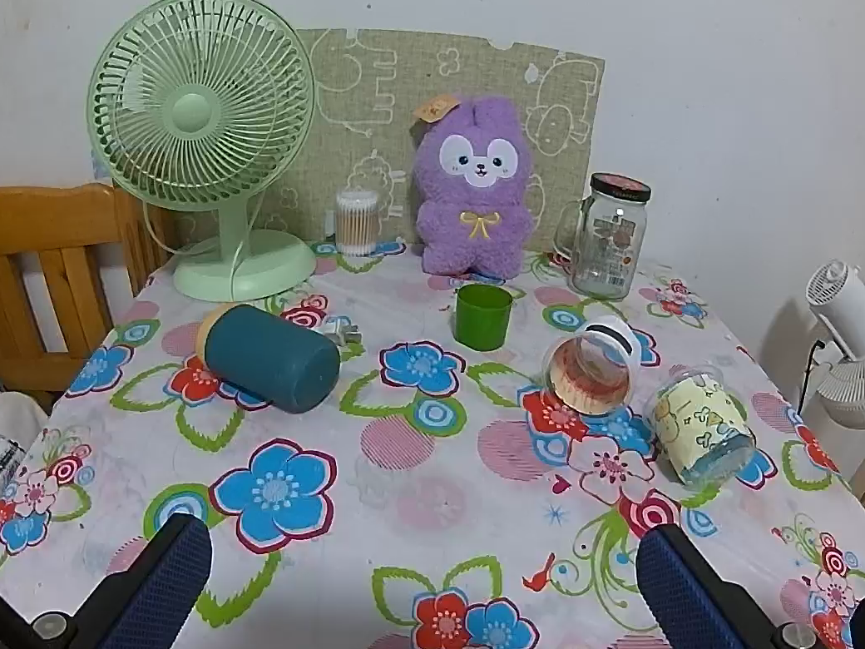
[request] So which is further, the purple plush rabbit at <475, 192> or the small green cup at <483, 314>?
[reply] The purple plush rabbit.
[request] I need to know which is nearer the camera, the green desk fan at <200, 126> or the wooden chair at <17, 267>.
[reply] The green desk fan.
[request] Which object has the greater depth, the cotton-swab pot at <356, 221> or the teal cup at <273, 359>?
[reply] The cotton-swab pot.
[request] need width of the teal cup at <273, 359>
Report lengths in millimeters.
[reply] 66 millimeters.
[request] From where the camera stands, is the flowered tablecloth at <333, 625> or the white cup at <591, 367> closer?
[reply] The flowered tablecloth.
